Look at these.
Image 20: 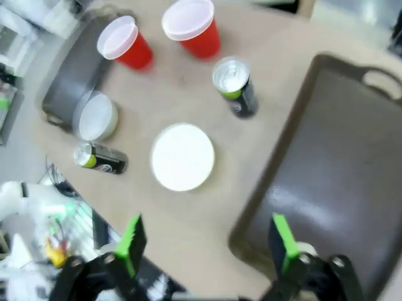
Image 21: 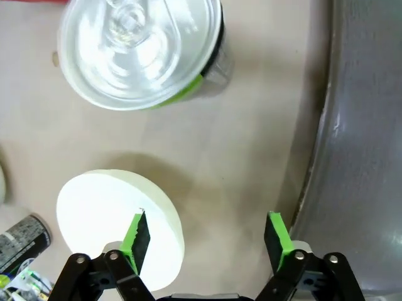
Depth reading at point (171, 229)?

About 5.7 inches.

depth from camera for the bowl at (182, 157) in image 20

About 15.4 inches.

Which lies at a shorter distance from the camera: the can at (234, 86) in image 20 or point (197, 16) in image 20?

The can at (234, 86) in image 20.

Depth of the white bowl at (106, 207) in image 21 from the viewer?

About 6.0 inches.

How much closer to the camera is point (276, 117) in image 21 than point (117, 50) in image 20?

9.3 inches.

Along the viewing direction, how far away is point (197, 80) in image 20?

About 17.6 inches.

